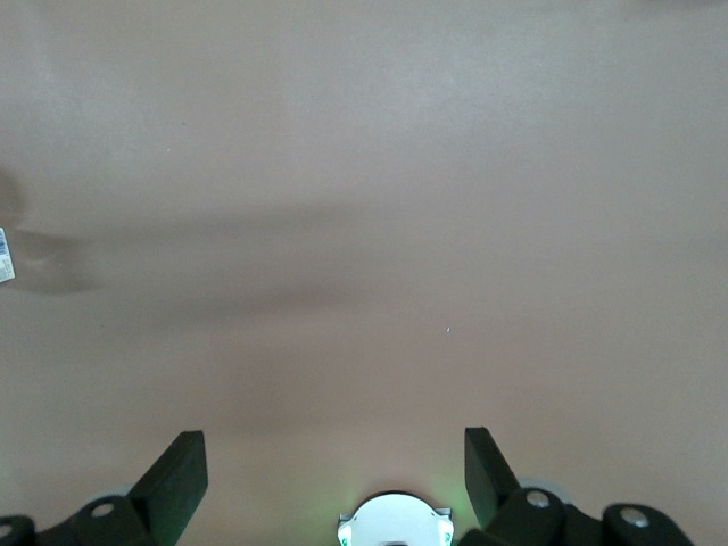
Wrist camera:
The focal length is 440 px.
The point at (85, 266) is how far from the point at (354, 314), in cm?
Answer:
38.0 centimeters.
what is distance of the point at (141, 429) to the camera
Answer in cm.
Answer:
69.0 centimeters.
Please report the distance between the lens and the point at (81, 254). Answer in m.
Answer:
0.604 meters.
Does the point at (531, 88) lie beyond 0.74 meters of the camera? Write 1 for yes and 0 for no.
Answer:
0
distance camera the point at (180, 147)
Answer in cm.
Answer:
55.6 centimeters.
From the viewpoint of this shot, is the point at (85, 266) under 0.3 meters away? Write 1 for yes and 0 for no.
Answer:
0
